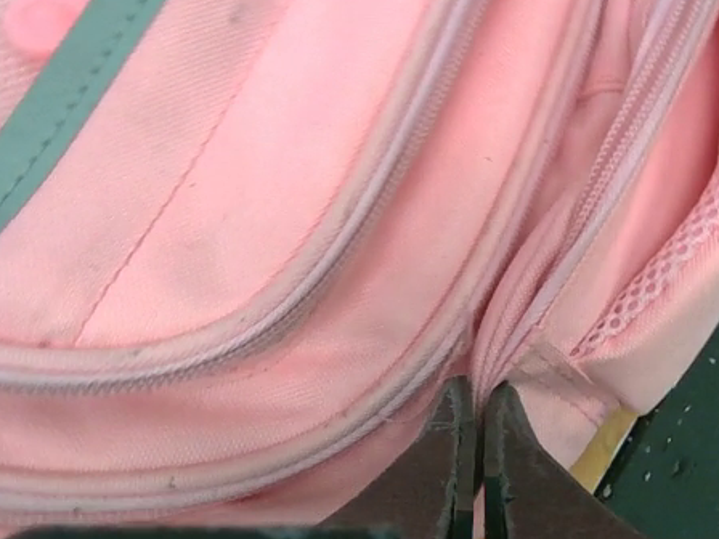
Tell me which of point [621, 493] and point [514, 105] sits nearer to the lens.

point [514, 105]

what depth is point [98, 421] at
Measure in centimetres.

15.9 cm

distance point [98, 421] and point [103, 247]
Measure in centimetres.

3.7 cm

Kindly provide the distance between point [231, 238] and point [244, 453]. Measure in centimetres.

4.6 cm

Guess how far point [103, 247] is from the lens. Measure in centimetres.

16.3 cm

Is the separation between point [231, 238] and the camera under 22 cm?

yep

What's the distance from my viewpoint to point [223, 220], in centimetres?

15.7 cm

